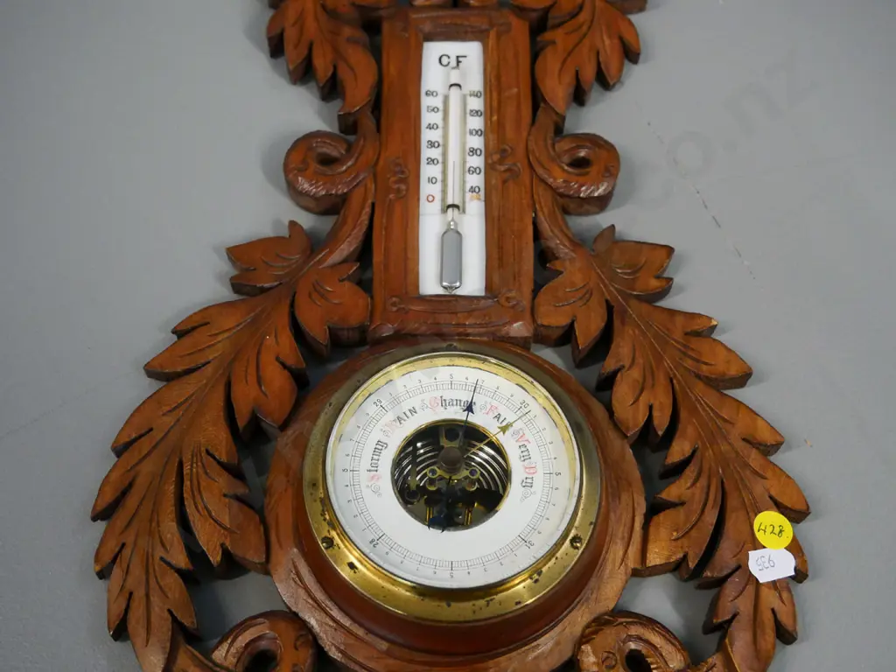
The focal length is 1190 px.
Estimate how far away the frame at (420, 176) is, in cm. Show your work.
Opposite edges: (458, 8), (449, 334)
Real size: about 18.4 cm
Size in pixels = sqrt((458 - 449)^2 + (334 - 8)^2) = 326 px
Depth = focal length * real size / size in pixels = 1190 * 18.4 / 326 = 67.2 cm
